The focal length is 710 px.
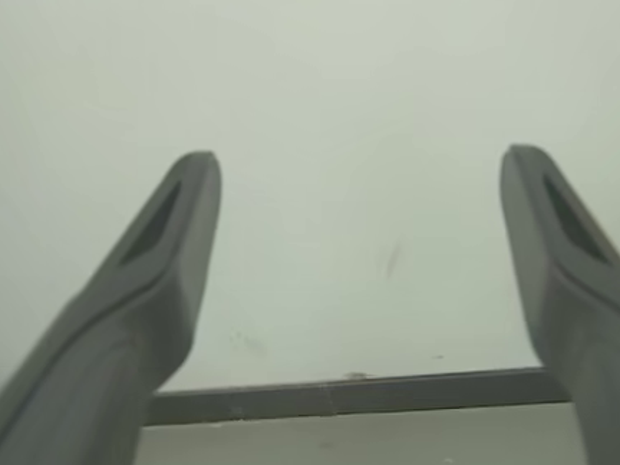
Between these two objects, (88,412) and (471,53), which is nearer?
(88,412)

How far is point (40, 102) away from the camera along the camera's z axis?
609mm

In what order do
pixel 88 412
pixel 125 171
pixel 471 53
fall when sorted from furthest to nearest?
pixel 125 171 → pixel 471 53 → pixel 88 412

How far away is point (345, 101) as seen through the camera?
55.6cm

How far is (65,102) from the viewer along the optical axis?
604mm

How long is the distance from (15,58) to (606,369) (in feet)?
1.972

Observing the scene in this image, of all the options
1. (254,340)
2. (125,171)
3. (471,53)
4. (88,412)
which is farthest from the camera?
(254,340)

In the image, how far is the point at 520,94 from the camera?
1.722 feet

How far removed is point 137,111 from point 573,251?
21.60 inches

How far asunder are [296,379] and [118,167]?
294 millimetres

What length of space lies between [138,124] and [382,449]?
0.401 m

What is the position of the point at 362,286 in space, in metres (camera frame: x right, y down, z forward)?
(0.049, 0.049, 0.673)

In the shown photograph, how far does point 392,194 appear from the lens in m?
0.602

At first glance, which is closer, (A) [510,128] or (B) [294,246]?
(A) [510,128]

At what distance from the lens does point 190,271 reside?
96 mm

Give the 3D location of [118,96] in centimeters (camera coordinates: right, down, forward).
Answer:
(-16.0, -11.4, 59.1)

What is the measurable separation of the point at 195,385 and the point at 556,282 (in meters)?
0.745

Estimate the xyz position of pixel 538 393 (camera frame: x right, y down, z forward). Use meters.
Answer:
(0.223, 0.156, 0.712)

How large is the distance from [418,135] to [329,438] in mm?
360

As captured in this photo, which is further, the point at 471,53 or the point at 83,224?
the point at 83,224

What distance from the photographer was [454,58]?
517 millimetres

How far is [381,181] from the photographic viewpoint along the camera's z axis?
1.956 ft

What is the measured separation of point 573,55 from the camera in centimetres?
49.9
